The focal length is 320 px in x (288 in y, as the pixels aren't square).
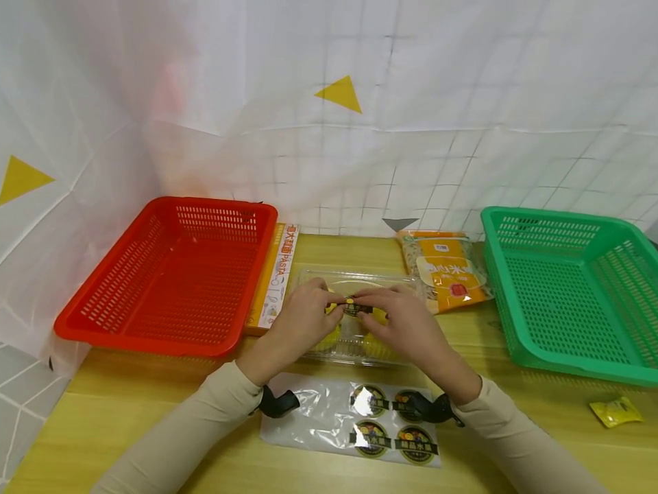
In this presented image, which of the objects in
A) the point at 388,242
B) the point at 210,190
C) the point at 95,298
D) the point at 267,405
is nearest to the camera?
the point at 267,405

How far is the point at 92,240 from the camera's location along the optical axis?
1.547 feet

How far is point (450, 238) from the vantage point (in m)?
0.717

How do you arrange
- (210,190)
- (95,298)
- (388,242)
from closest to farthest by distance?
(95,298), (210,190), (388,242)

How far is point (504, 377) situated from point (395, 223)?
362 mm

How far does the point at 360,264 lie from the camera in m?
0.678

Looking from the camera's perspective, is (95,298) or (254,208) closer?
(95,298)

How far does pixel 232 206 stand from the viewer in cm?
65.3

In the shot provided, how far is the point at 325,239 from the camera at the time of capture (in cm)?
74.0

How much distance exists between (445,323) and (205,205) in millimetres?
525

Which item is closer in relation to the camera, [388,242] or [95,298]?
[95,298]

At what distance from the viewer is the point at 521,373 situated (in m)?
0.530

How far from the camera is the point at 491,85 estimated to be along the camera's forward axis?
0.490 m

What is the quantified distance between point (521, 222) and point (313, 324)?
1.699 feet

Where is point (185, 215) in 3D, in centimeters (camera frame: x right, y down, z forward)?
(-30.3, -7.3, 66.3)

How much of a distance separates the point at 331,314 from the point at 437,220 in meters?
0.384

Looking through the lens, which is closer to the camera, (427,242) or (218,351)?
(218,351)

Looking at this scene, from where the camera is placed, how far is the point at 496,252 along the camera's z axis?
575 mm

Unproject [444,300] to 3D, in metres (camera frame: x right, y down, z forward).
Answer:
(0.204, 0.105, 0.601)

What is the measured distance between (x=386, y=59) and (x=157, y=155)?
419 millimetres

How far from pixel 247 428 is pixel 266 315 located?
0.587 feet

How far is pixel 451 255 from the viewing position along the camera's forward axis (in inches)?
26.33

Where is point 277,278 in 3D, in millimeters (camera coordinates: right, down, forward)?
(-96, 65, 596)
